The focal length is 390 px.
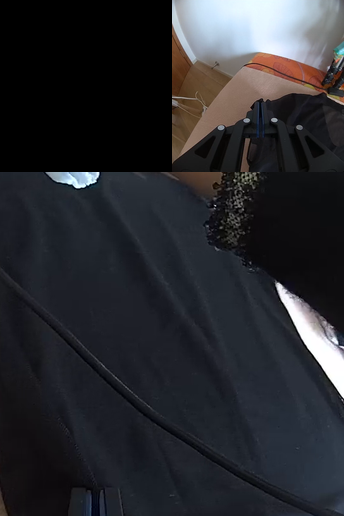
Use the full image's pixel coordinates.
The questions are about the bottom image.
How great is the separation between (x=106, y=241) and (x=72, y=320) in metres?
0.11

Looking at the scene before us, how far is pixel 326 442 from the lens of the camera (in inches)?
12.04

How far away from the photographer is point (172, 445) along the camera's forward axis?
0.19m

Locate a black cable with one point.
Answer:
[103,371]

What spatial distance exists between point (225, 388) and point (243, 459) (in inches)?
2.05

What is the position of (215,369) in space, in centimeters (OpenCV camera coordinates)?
(3.0, 1.7, 26.4)

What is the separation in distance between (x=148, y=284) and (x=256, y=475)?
15.6 centimetres

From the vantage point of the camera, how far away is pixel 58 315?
0.21m

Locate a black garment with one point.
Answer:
(153, 333)

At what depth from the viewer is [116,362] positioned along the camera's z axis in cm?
21.1

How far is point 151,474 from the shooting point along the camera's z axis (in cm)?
17.4

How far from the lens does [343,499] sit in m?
0.26

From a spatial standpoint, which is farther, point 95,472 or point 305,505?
point 305,505

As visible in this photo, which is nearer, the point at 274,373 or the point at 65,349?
the point at 65,349

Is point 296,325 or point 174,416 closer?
point 174,416

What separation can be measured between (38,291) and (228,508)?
159mm

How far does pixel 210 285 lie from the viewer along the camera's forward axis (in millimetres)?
353

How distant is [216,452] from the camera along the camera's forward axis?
0.690ft

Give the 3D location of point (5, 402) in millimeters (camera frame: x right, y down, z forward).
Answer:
(-71, 24, 153)
